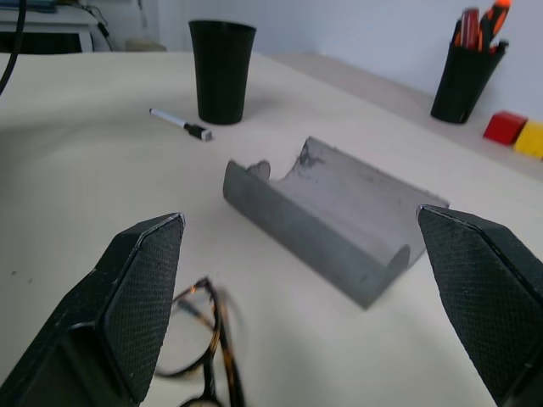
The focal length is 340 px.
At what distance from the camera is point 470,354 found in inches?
2.97

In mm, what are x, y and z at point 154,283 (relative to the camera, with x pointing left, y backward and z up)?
(26, -76, -19)

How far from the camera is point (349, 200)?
314 mm

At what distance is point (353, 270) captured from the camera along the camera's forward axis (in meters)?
0.22

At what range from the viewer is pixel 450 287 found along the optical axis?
8.3 centimetres

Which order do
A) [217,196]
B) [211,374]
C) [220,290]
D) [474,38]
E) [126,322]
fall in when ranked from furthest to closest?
[474,38] → [217,196] → [220,290] → [211,374] → [126,322]

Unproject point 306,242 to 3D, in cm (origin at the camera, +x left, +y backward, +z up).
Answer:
(-2.7, -24.5, -2.9)

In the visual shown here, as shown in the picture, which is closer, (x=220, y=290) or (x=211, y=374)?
(x=211, y=374)

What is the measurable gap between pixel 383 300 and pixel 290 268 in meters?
0.07

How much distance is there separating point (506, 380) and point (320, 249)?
17.3 cm

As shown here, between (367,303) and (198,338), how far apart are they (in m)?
0.11

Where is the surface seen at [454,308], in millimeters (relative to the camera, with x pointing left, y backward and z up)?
(-45, -82, -26)

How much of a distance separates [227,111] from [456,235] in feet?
1.28

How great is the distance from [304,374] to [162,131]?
0.33m

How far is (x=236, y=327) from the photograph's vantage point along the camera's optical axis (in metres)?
0.20

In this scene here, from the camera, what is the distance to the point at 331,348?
19.6 cm

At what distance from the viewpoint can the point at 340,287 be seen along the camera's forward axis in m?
0.23

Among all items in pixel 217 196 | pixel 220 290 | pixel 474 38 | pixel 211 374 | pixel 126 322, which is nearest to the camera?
pixel 126 322

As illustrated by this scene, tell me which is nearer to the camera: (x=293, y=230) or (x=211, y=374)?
(x=211, y=374)

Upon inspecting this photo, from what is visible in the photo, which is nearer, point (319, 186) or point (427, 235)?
point (427, 235)

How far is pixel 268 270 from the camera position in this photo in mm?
242

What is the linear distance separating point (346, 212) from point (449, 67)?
0.40m

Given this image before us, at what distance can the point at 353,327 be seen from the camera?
0.21 m
